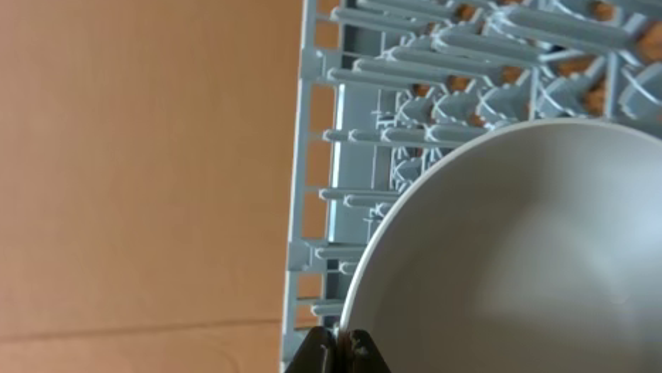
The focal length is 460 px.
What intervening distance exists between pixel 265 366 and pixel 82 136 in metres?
0.375

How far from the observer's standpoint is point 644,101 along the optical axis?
21.8 cm

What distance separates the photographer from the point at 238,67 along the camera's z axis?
561mm

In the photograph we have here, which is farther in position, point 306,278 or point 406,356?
point 306,278

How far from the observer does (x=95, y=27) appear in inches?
19.84

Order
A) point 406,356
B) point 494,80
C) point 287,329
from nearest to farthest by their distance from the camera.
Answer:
point 406,356 → point 494,80 → point 287,329

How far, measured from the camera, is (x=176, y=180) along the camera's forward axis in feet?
1.826

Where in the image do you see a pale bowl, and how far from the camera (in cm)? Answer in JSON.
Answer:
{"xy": [566, 271], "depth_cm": 13.9}

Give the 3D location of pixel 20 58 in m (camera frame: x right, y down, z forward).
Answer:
(-0.326, -0.134, 0.486)

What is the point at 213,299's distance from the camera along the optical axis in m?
0.595

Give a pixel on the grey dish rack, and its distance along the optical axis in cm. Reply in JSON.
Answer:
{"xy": [452, 16], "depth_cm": 36.4}

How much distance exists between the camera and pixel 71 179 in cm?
51.8

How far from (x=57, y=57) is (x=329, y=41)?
0.294 m

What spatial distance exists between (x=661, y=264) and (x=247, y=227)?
0.511 meters

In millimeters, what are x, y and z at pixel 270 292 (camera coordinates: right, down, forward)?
(-82, 143, 621)

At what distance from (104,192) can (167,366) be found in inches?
9.26

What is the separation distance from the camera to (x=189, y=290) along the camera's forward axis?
58.3cm

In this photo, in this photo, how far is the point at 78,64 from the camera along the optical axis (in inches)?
19.83

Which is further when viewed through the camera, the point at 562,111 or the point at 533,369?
the point at 562,111
